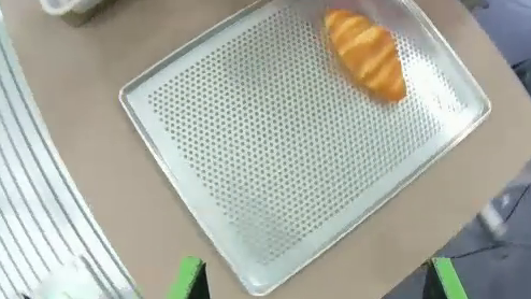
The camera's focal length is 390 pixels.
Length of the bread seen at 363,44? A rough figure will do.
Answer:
About 131 mm.
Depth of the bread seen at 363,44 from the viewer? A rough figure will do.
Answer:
Around 457 mm.
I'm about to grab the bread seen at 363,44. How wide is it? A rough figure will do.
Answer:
Just about 72 mm.
